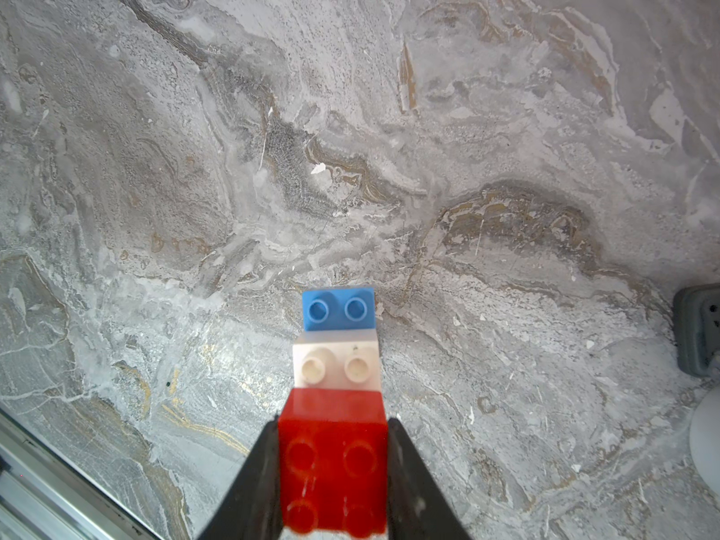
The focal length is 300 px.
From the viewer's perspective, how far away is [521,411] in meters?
0.245

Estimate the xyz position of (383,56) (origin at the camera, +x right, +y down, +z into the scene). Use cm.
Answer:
(1.7, -16.1, 24.4)

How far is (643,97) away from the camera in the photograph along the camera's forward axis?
0.238 metres

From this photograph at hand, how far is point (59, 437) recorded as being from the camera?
0.851 feet

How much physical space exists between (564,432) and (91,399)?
401mm

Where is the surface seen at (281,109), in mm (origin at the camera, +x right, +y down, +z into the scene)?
(-67, -126, 247)

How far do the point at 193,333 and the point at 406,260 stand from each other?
0.192 meters

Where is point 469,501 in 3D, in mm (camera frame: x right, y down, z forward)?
(84, 169, 248)

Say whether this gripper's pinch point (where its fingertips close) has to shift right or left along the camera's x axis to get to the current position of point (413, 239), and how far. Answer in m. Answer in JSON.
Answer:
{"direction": "right", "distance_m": 0.049}

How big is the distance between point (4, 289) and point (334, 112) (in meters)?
0.347

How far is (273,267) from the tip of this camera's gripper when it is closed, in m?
0.176

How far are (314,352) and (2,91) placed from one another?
40.6 cm

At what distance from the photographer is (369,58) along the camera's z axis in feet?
0.801

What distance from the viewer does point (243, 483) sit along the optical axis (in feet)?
0.223

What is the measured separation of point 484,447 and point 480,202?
7.01 inches

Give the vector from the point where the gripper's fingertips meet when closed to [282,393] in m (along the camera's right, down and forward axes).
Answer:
(-0.059, 0.047, 0.156)

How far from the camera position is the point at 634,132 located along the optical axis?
239mm

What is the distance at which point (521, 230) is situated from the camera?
242mm

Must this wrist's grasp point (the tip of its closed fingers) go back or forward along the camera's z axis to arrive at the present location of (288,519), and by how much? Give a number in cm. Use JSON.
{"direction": "back", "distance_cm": 1.8}

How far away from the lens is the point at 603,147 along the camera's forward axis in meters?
0.240

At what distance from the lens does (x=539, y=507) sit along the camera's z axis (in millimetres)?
246

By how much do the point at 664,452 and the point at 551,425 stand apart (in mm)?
78
